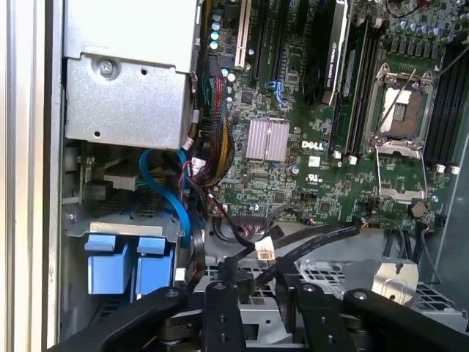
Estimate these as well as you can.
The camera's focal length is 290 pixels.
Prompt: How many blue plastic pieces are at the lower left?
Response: There are two blue plastic pieces.

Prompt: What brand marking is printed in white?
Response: DELL

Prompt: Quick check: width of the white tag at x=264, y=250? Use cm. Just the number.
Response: 1.3

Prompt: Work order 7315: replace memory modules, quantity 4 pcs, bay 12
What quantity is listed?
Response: 4 pcs

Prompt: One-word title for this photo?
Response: Motherboard

